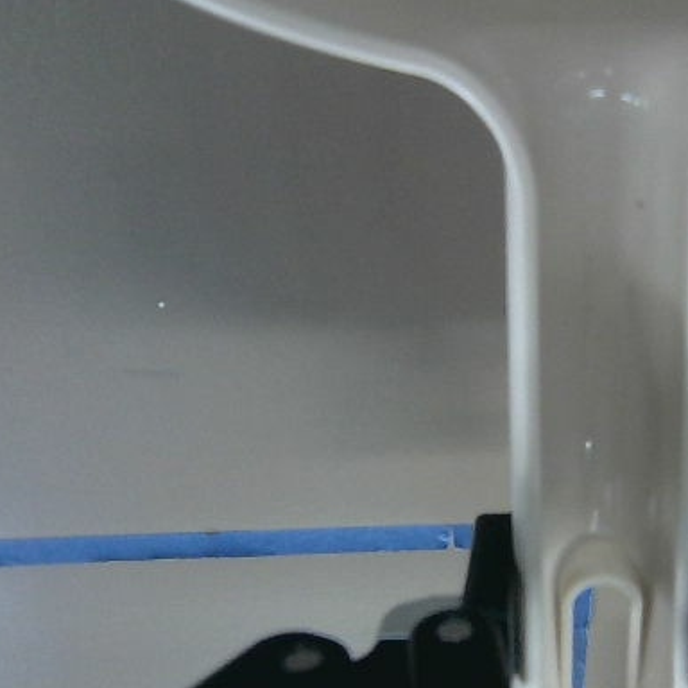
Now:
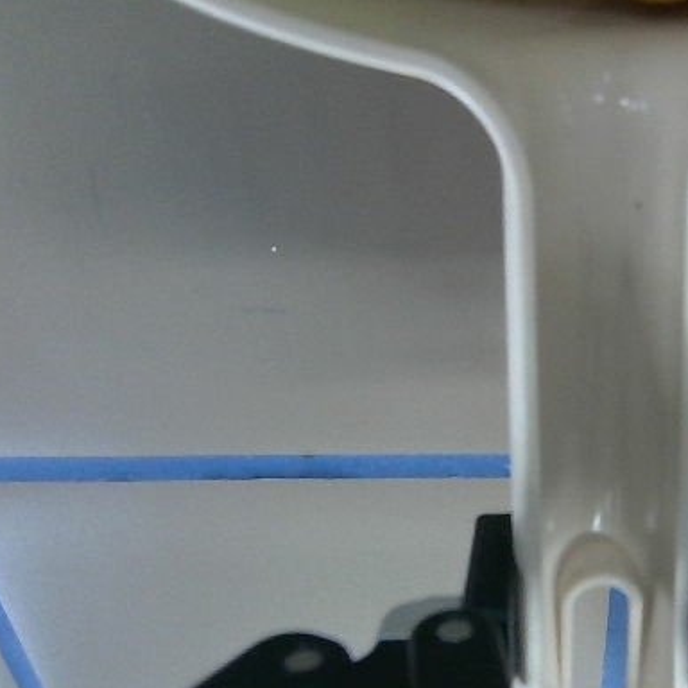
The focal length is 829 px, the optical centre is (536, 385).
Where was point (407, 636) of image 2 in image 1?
on the gripper
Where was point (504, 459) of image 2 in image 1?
[437, 529]
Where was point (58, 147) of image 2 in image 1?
out of view
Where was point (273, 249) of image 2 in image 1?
[161, 305]
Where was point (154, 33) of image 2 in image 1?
[7, 57]
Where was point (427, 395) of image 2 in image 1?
[347, 463]
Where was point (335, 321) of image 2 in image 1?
[238, 384]
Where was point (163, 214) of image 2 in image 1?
[29, 266]
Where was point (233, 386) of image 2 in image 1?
[122, 458]
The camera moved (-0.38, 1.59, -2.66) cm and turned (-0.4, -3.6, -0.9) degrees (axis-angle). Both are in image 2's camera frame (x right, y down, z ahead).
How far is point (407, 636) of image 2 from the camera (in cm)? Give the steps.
Match in image 1: it moves with the camera, so can't triangulate
Depth: about 10.8 cm
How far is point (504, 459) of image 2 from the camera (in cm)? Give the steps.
Match in image 1: (437, 529)
Lens distortion: small
Corrected for the turn = (437, 529) rotated by (0.4, 3.6, 0.9) degrees = (487, 521)
Shift in y = 521 - 459 = 62 px
Pixels from centre = 521 - 385 = 136 px
Depth = (focal length * move down - pixels from centre * move ahead) / shift = (829 * 1.59 - 136 * (-2.66)) / 62 = (1318.11 - (-361.76)) / 62 = 1679.87 / 62 = 27.1 cm
